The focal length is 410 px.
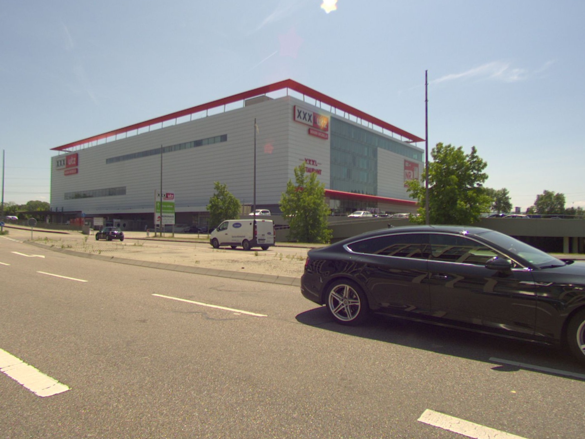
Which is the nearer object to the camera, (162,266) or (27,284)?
(27,284)

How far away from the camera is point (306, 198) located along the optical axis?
3824 cm

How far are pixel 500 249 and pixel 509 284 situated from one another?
47 cm

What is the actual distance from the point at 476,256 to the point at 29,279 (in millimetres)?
10203

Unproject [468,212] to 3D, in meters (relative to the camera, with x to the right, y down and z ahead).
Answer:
(12.16, -0.50, 29.88)

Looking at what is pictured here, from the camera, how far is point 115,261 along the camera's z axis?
579 inches

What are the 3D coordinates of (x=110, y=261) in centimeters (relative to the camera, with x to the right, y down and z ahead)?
(-693, 156, 1490)

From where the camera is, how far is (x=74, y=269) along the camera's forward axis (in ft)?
40.0

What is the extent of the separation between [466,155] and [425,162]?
10.0 feet

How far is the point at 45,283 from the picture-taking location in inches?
363

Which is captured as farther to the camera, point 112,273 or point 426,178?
point 426,178

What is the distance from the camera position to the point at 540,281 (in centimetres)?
443

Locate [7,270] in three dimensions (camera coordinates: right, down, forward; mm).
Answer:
(-8946, 1566, 11960)

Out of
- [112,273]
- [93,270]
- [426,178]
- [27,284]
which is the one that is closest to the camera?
[27,284]

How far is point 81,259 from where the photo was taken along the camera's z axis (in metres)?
16.1

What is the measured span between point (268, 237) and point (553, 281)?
20.5m

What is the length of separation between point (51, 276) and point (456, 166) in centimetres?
2910

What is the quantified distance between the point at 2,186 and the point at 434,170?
54.8 metres

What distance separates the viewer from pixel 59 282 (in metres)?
9.47

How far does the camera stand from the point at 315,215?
3844cm

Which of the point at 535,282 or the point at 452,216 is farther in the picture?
the point at 452,216

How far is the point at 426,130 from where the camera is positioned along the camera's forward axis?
91.1 ft

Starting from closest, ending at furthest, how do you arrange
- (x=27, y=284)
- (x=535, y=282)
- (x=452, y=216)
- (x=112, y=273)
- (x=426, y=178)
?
(x=535, y=282) < (x=27, y=284) < (x=112, y=273) < (x=426, y=178) < (x=452, y=216)
